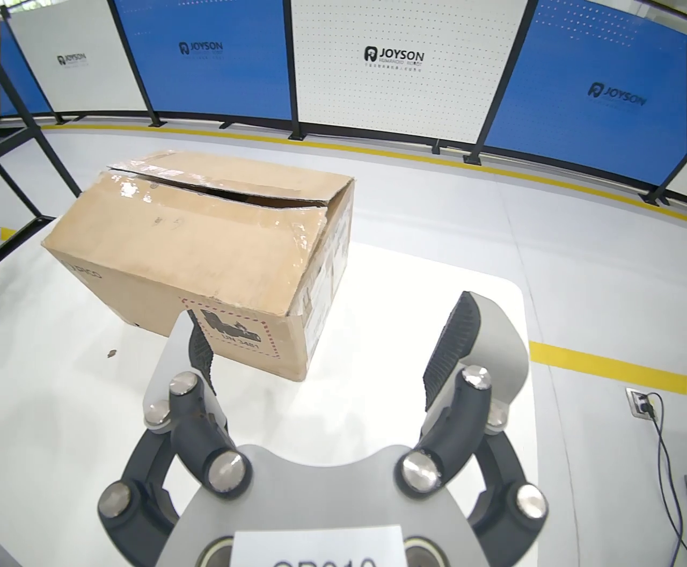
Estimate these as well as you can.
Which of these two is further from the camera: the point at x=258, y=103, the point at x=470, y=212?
The point at x=258, y=103.
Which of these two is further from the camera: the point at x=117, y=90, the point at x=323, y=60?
The point at x=117, y=90.
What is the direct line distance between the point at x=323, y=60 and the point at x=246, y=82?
About 0.68 m.
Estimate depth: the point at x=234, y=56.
About 1.86 m.
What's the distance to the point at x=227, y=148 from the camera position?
About 2.04 m.
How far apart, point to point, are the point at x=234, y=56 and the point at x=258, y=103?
About 0.36 m.
